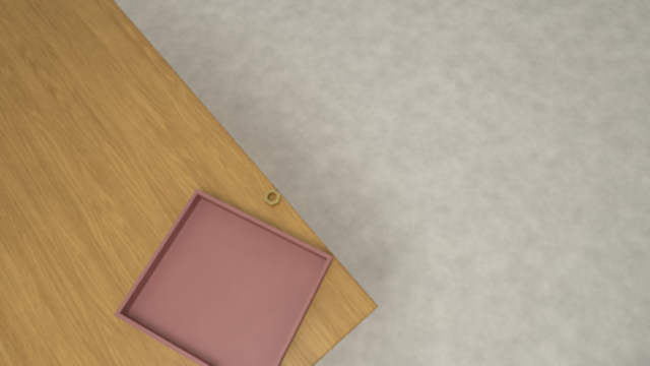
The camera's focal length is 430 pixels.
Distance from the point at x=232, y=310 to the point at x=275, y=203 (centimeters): 18
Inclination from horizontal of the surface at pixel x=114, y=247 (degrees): 0
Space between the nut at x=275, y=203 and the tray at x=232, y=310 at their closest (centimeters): 3
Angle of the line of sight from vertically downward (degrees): 22
